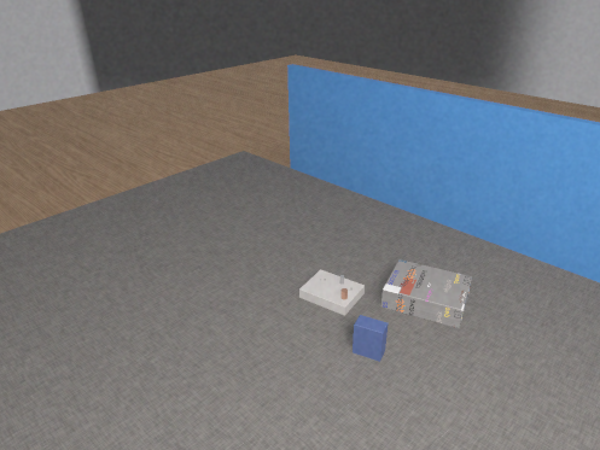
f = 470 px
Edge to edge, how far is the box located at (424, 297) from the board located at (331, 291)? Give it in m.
Roughly 0.034 metres
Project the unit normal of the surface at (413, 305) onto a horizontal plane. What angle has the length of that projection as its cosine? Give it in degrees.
Roughly 0 degrees
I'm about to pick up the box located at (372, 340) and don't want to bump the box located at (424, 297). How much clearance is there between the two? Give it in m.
Roughly 0.086 metres
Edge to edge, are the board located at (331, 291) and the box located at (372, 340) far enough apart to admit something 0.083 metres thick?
No
